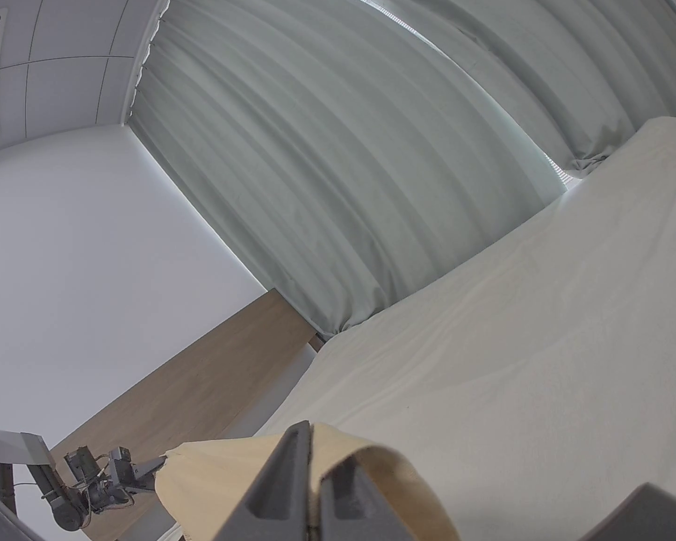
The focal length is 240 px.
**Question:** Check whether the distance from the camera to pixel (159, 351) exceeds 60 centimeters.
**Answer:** Yes

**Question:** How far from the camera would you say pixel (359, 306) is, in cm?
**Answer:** 129.3 centimeters

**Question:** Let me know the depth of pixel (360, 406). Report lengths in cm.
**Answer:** 56.1 centimeters

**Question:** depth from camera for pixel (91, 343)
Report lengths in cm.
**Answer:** 69.4 centimeters

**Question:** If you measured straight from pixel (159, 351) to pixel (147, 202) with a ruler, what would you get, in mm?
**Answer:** 1029 millimeters

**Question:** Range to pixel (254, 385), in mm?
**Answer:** 1019 millimeters

